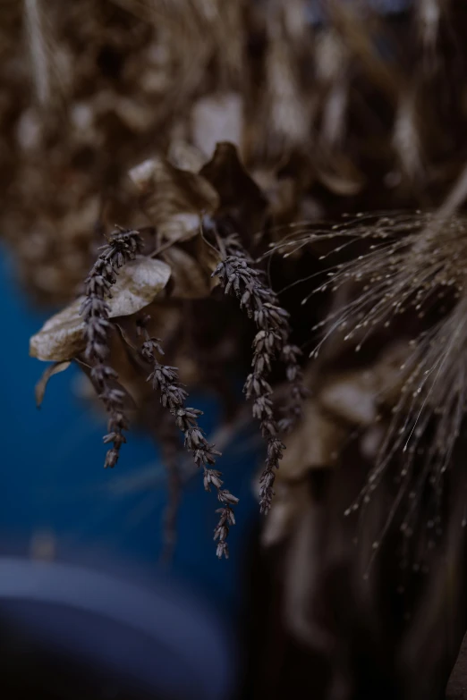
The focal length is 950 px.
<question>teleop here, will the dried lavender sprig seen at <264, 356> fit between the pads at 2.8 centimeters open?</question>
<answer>yes</answer>
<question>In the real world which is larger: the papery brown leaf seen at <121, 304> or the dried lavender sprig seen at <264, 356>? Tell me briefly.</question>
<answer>The dried lavender sprig, by longest dimension.</answer>
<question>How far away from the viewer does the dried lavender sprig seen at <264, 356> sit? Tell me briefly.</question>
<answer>28.6 centimeters, roughly.</answer>
